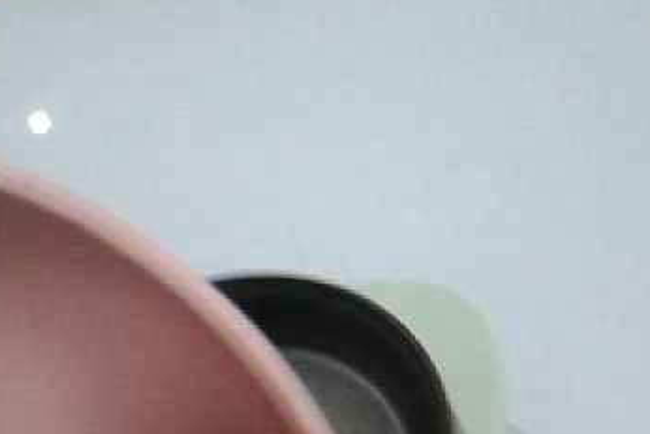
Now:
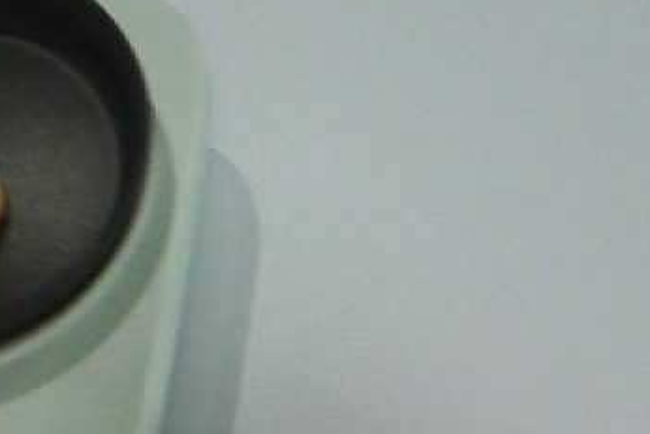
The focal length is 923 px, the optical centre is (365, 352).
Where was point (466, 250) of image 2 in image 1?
out of view
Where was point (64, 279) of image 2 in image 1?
out of view
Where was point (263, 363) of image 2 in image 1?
out of view
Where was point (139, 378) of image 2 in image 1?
out of view
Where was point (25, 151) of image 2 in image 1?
out of view
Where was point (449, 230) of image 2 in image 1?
out of view
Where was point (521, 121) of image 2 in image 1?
out of view
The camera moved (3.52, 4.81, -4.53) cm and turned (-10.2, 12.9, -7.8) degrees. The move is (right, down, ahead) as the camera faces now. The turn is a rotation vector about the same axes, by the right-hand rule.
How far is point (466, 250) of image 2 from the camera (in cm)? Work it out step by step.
Match in image 1: out of view, so can't triangulate
Depth by eye ≈ 39.2 cm
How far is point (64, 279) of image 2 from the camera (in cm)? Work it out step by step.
Match in image 1: out of view, so can't triangulate
Depth by eye ≈ 30.1 cm
